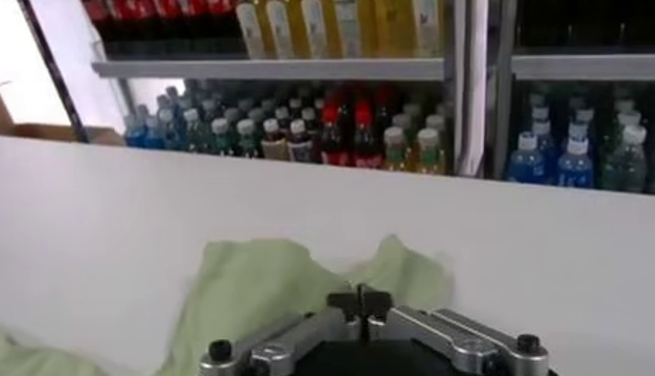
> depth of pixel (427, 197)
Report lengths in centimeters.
About 31.2 cm.
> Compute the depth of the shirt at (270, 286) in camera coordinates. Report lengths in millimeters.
Roughly 247 mm.
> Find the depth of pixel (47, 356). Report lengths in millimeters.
Somewhere near 241 mm.
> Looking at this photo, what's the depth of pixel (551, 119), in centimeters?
That's 93.2 cm.
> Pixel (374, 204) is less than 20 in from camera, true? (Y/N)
Y
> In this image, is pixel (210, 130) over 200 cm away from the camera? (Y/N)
N
